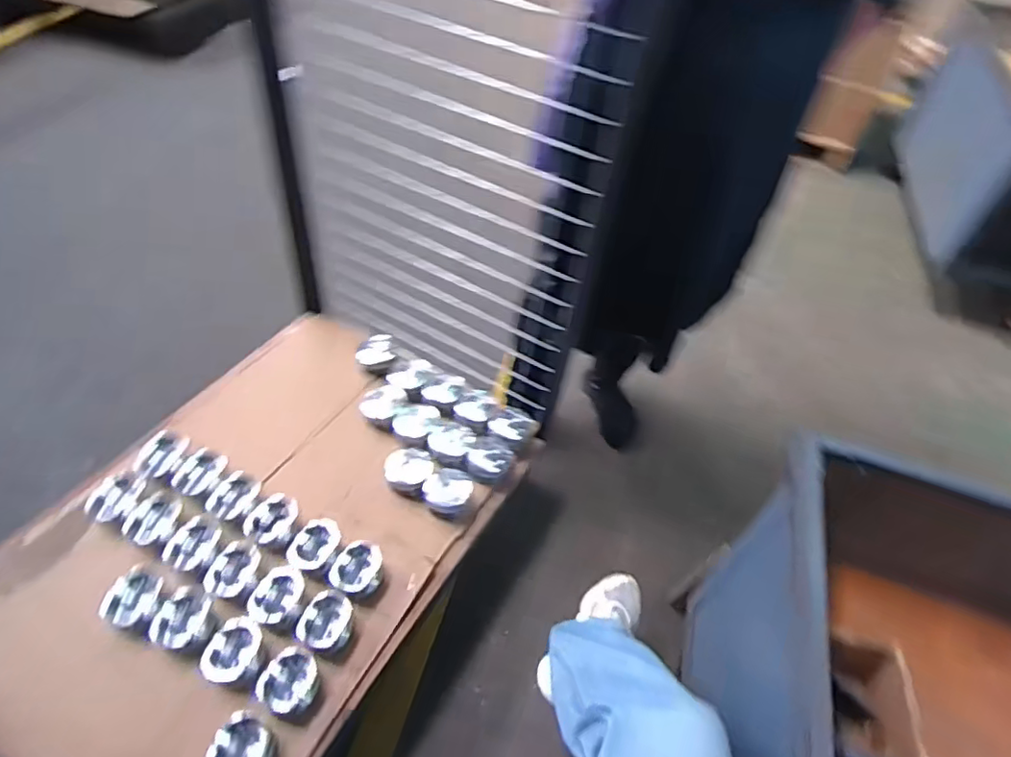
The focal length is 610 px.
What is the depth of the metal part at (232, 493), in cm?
113.0
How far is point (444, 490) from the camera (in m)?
1.169
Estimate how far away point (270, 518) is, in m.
1.098
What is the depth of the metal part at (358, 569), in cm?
108.3
